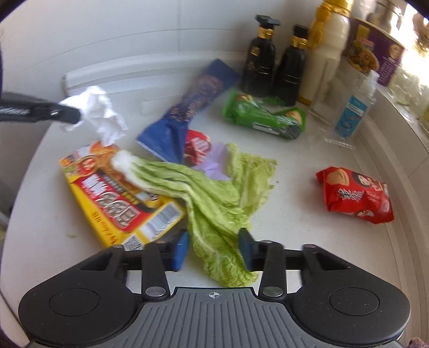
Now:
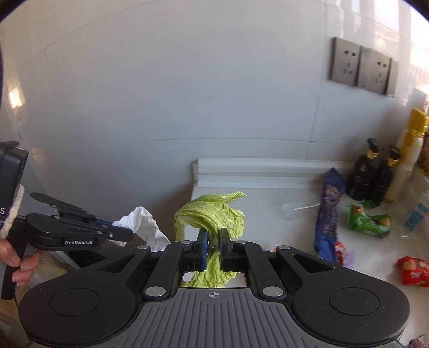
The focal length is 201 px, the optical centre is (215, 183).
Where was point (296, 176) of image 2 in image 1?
[170, 72]
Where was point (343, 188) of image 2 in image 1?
[230, 81]
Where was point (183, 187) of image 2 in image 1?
hidden
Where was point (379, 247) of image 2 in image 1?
[285, 151]
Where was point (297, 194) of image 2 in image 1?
[168, 91]
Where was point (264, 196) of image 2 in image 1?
[127, 98]
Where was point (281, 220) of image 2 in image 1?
[135, 117]
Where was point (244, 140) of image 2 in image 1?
[103, 42]
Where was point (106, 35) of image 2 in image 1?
out of view
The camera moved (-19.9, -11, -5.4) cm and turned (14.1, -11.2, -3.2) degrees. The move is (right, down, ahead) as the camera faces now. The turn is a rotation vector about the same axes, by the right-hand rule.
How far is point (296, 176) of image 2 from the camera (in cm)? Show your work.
Same point in image 1: (170, 72)
Lens distortion: too large to triangulate
Depth by eye ≈ 44.8 cm
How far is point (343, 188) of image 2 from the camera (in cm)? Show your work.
Same point in image 1: (230, 81)
Lens distortion: too large to triangulate
Depth by eye ≈ 40.1 cm
